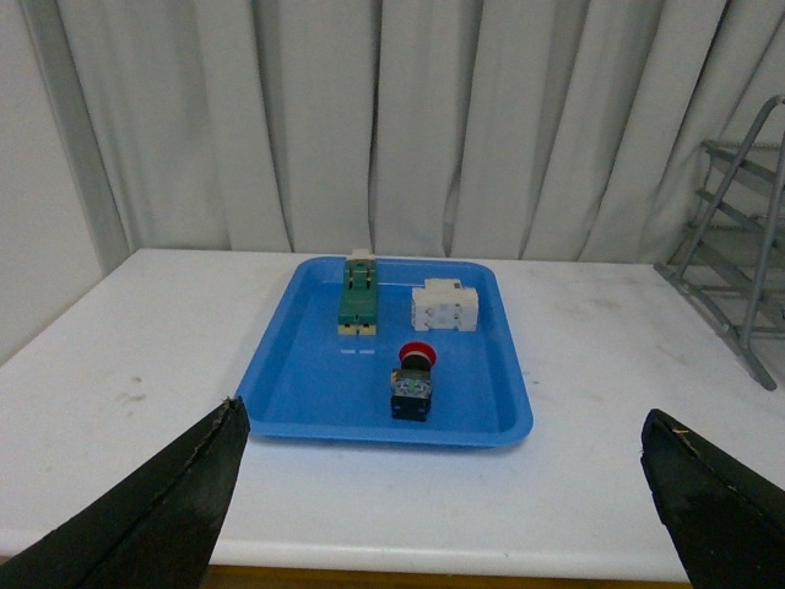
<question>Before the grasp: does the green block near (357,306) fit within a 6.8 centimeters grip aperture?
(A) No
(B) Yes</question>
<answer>(B) Yes</answer>
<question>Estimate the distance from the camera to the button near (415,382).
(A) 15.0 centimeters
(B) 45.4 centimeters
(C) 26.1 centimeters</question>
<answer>(B) 45.4 centimeters</answer>
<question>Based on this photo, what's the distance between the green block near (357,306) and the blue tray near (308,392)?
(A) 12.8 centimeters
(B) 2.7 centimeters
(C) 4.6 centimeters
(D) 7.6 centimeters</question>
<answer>(A) 12.8 centimeters</answer>
